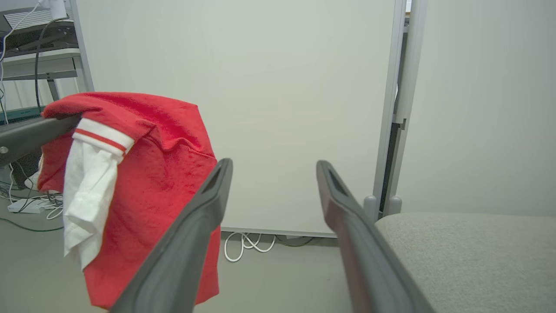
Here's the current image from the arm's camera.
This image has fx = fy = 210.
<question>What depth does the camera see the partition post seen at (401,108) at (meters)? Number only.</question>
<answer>0.623</answer>
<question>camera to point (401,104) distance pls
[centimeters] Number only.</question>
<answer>62.1</answer>
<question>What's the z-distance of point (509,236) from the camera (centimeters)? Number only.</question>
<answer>33.8</answer>
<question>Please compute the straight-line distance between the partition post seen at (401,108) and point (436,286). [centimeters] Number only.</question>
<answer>49.2</answer>
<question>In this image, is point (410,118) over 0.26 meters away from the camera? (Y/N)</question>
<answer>Y</answer>
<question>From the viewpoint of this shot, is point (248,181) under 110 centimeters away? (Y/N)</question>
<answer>Y</answer>
